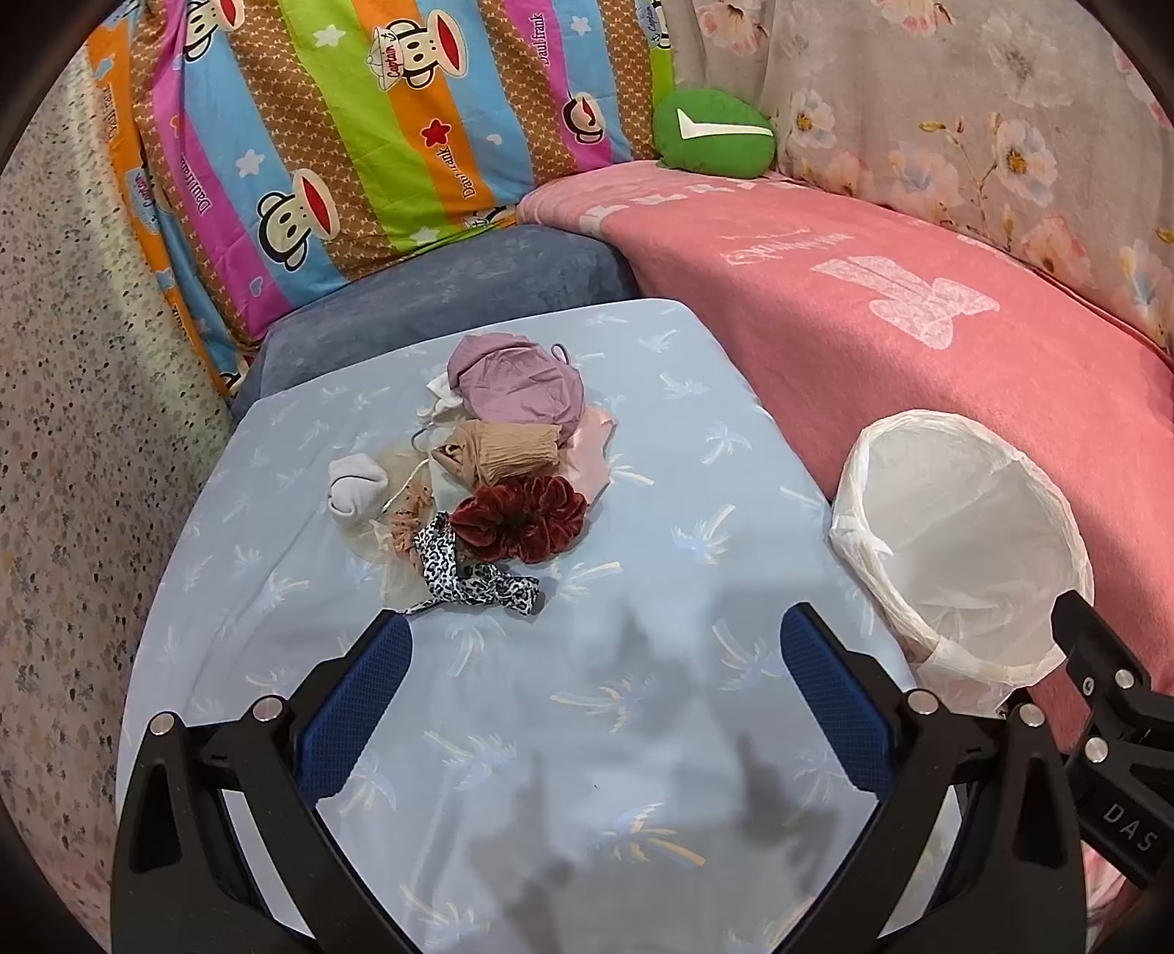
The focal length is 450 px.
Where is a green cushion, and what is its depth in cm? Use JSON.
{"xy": [715, 134], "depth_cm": 93.8}
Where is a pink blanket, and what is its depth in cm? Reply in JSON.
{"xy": [917, 316], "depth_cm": 39.9}
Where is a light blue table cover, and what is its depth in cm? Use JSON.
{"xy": [660, 734], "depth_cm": 21.1}
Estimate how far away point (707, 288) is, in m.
0.59
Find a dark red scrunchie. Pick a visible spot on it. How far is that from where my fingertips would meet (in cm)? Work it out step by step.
Where the fingertips would meet: pixel (596, 597), depth ≈ 13.1 cm
Dark red scrunchie: pixel (522, 518), depth ≈ 29.0 cm
Forward = object depth − fingertip depth = 29.0 − 13.1 = 15.9 cm
Right of the fingertips ≈ -4.8 cm
Down from the fingertips ≈ -1.0 cm
Total distance = √(forward² + right² + down²) = √(15.9² + (-4.8)² + (-1.0)²) = 16.6 cm
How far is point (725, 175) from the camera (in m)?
1.01
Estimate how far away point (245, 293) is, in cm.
70.0
